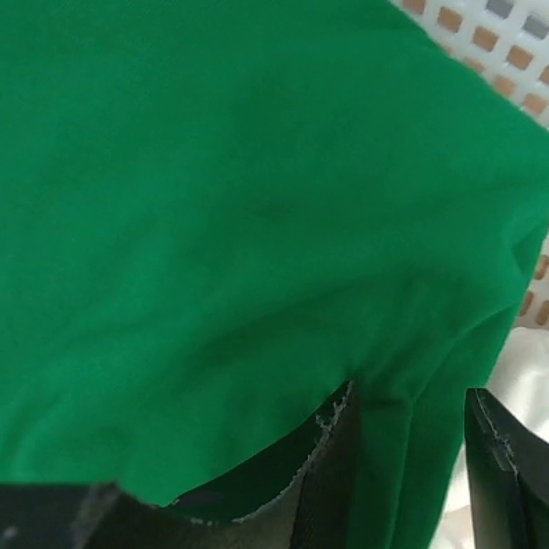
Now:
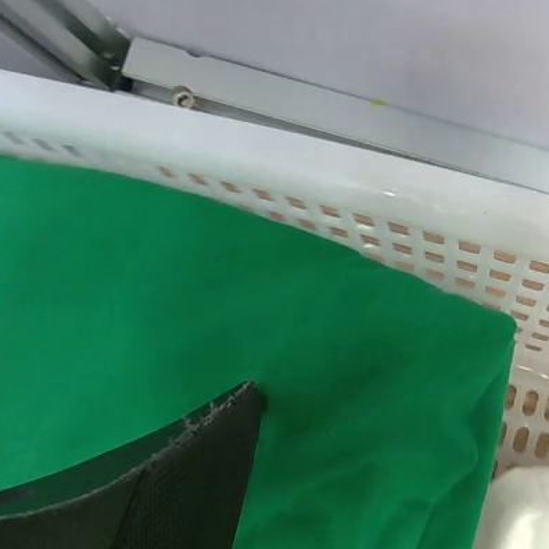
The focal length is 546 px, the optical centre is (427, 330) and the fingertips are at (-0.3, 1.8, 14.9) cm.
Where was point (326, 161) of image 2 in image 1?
out of view
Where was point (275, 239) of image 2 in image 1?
out of view
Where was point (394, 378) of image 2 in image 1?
[444, 192]
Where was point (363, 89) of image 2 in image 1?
out of view
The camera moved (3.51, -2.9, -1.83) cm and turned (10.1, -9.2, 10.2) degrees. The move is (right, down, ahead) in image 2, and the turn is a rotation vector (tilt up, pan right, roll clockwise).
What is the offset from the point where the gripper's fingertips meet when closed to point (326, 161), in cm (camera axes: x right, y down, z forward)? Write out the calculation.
Match in image 1: out of view, so can't triangulate
Depth ≈ 14.2 cm
Right of the camera = (x - centre x) * depth / focal length = (326 - 427) * 14.2 / 546 = -2.6 cm
Down from the camera = (y - centre y) * depth / focal length = (161 - 330) * 14.2 / 546 = -4.4 cm
From the fingertips = (right, down, depth) - fingertips = (-2.6, -4.4, 14.2) - (-0.3, 1.8, 14.9) = (-2.3, -6.2, -0.7) cm
Between the fingers? no
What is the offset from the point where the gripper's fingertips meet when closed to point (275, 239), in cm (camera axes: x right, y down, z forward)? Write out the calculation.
Match in image 1: out of view, so can't triangulate
Depth ≈ 16.9 cm
Right of the camera = (x - centre x) * depth / focal length = (275 - 427) * 16.9 / 546 = -4.7 cm
Down from the camera = (y - centre y) * depth / focal length = (239 - 330) * 16.9 / 546 = -2.8 cm
From the fingertips = (right, down, depth) - fingertips = (-4.7, -2.8, 16.9) - (-0.3, 1.8, 14.9) = (-4.4, -4.6, 2.0) cm
Between the fingers? no
